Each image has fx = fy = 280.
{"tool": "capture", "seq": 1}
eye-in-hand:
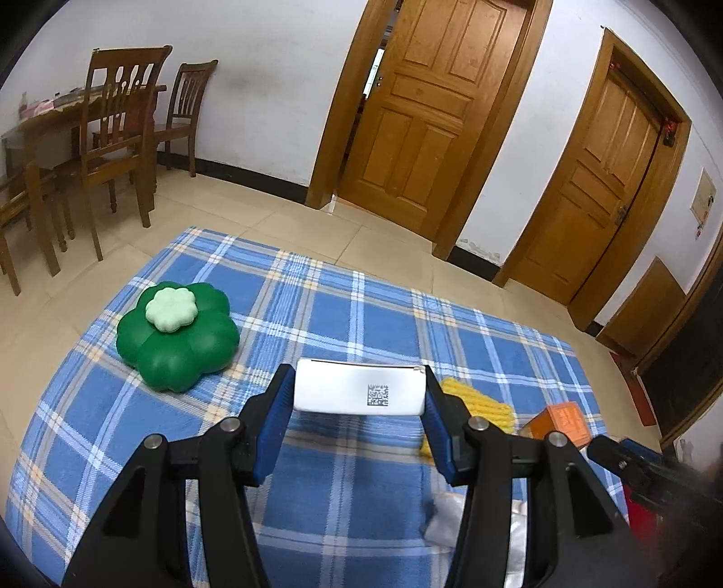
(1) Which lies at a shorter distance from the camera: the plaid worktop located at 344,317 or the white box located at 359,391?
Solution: It's the white box.
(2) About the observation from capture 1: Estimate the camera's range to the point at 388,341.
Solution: 24.4cm, roughly.
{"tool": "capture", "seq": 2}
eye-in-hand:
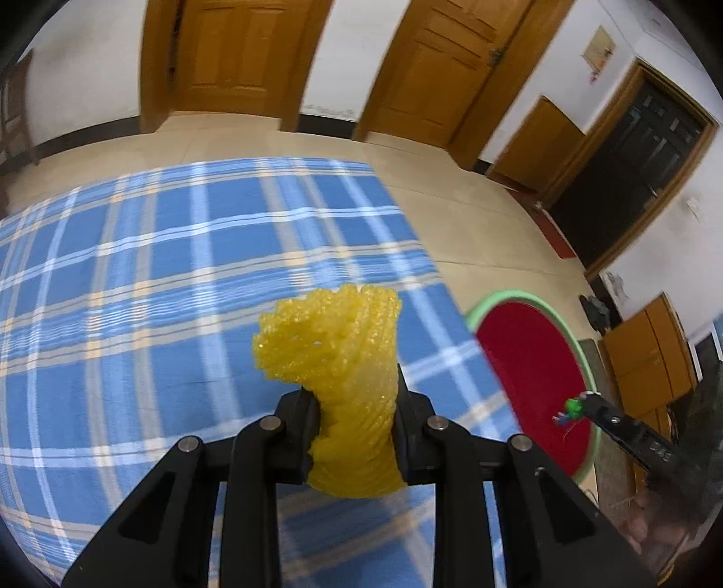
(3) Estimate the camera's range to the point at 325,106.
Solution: It's 131.5cm away.
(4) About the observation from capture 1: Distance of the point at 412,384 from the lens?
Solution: Its depth is about 10.0cm.
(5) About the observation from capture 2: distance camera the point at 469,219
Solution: Approximately 144.2cm.
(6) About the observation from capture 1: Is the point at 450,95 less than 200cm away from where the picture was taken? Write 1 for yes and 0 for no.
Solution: 1
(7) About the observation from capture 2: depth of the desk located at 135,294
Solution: That's 14.3cm.
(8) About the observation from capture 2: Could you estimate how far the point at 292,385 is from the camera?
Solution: Estimated at 14.9cm.
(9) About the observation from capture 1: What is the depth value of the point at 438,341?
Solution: Looks like 26.3cm.
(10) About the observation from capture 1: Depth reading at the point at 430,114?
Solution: I'd say 143.8cm.
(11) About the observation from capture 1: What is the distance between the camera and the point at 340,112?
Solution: I'd say 134.4cm.
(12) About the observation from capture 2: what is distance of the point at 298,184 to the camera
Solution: The depth is 24.9cm.
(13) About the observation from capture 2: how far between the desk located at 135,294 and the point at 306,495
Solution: Just about 16.3cm.
